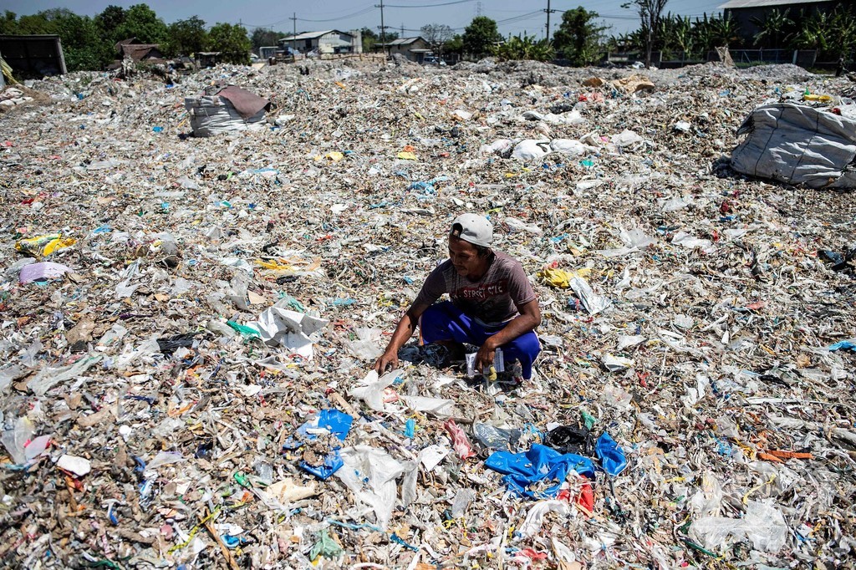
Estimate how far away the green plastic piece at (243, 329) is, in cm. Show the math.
Edge pixels: (226, 323), (260, 335)
True size ≈ 22.0 cm
Size in pixels = sqrt((260 - 226)^2 + (335 - 323)^2) = 36 px
Focal length ≈ 530 px
Distance = focal length * true size / size in pixels = 530 * 22.0 / 36 = 323.9 cm
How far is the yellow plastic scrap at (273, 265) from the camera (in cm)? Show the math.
Edge pixels: (254, 262), (297, 268)
True size ≈ 36.9 cm
Size in pixels = sqrt((297 - 254)^2 + (268 - 262)^2) = 43 px
Distance = focal length * true size / size in pixels = 530 * 36.9 / 43 = 454.8 cm
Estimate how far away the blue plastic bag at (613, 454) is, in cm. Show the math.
Edge pixels: (596, 439), (624, 469)
True size ≈ 19.2 cm
Size in pixels = sqrt((624 - 596)^2 + (469 - 439)^2) = 41 px
Distance = focal length * true size / size in pixels = 530 * 19.2 / 41 = 248.2 cm
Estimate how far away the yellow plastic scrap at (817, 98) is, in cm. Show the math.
Edge pixels: (803, 97), (832, 99)
True size ≈ 39.4 cm
Size in pixels = sqrt((832 - 803)^2 + (99 - 97)^2) = 29 px
Distance = focal length * true size / size in pixels = 530 * 39.4 / 29 = 720.1 cm
